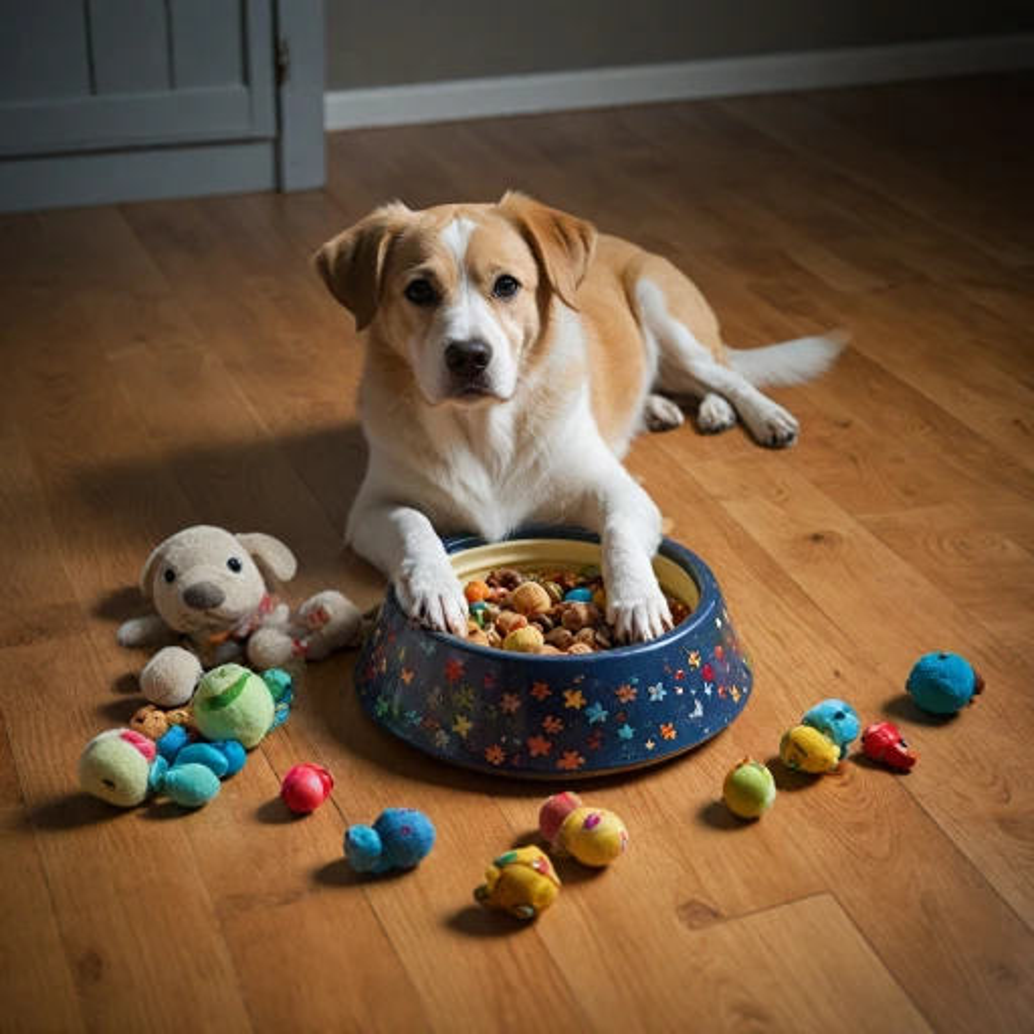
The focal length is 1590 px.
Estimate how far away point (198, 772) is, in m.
2.10
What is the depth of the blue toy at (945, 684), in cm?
227.3
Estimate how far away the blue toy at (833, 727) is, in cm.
219.1
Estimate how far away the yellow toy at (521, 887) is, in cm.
187.7
